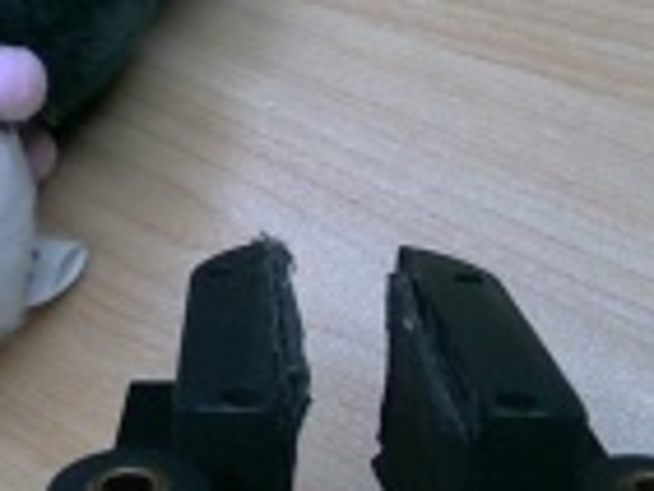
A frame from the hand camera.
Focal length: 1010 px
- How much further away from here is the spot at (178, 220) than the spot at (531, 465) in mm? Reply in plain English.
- How much farther the spot at (178, 220) is than the spot at (531, 465) from the camera: 82 millimetres.
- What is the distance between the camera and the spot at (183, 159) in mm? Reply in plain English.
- The z-distance from the camera to the spot at (183, 159) is 163 millimetres.
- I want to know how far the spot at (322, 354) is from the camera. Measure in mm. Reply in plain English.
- From the viewpoint of this photo, the spot at (322, 354) is 142 millimetres away.
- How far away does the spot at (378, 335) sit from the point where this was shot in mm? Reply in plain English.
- The z-distance from the camera to the spot at (378, 335) is 142 millimetres.
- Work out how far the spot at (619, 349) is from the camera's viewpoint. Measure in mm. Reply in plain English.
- The distance from the camera to the spot at (619, 349) comes out to 138 millimetres.
